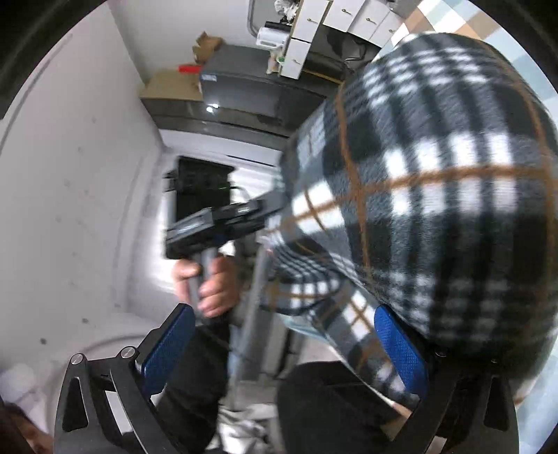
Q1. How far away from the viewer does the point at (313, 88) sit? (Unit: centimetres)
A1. The camera is 143.1 centimetres from the point at (313, 88).

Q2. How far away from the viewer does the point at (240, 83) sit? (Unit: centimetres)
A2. The camera is 137.8 centimetres from the point at (240, 83).

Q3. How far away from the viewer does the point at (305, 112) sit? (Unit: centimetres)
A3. The camera is 167.2 centimetres from the point at (305, 112).

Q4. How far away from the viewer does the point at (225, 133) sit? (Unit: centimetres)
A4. The camera is 220.1 centimetres from the point at (225, 133).

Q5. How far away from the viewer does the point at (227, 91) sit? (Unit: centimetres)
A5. The camera is 147.6 centimetres from the point at (227, 91).

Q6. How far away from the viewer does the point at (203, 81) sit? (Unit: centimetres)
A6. The camera is 133.7 centimetres from the point at (203, 81).

